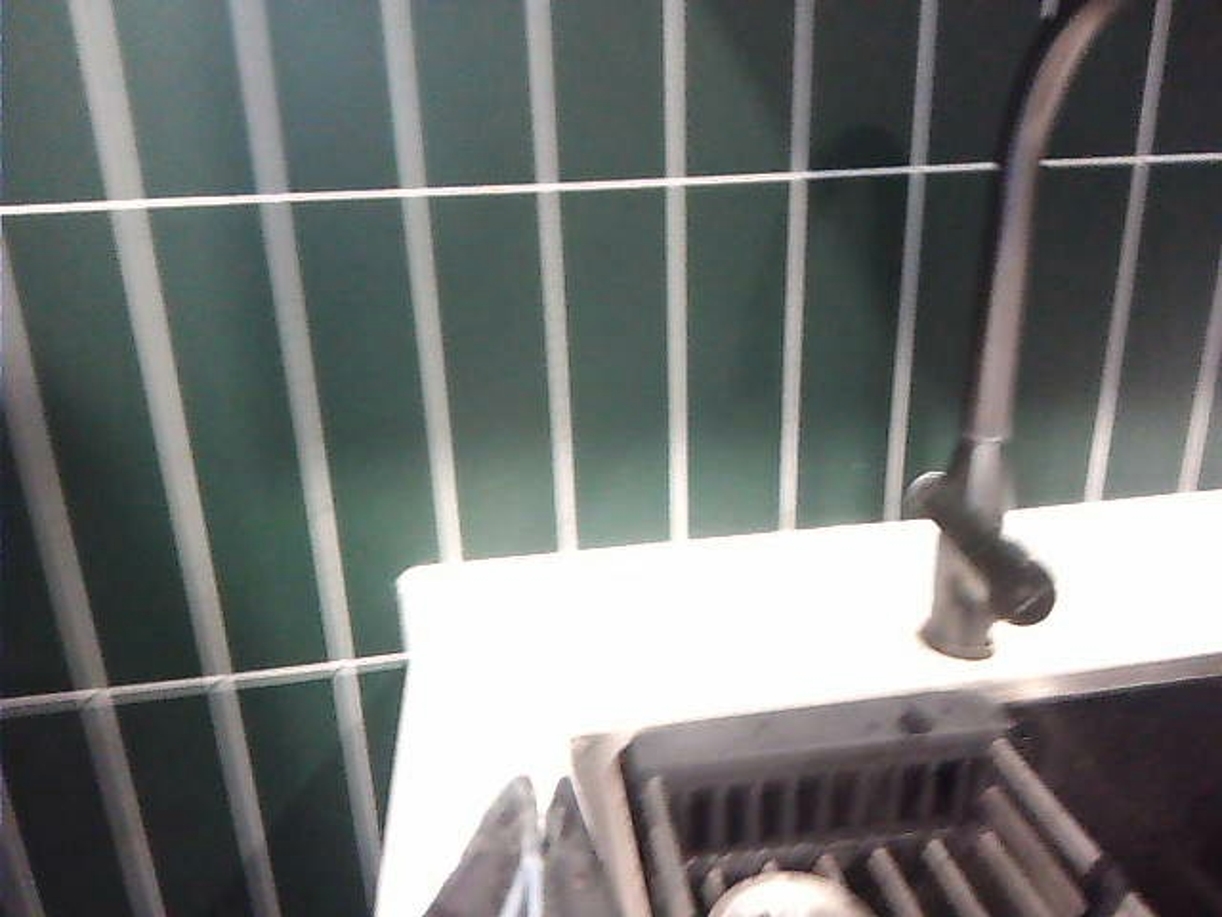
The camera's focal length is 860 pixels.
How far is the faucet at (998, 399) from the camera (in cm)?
49.7
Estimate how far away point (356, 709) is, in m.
0.595
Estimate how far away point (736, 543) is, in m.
0.602
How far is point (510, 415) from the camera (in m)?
0.551
